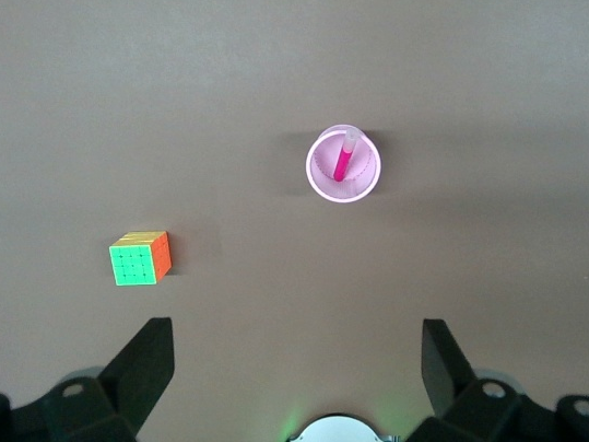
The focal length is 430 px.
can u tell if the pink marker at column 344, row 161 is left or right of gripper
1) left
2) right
2)
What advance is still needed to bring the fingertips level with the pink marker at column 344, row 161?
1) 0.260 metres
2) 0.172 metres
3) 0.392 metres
3)
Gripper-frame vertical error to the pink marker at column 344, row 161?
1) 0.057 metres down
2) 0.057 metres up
2)
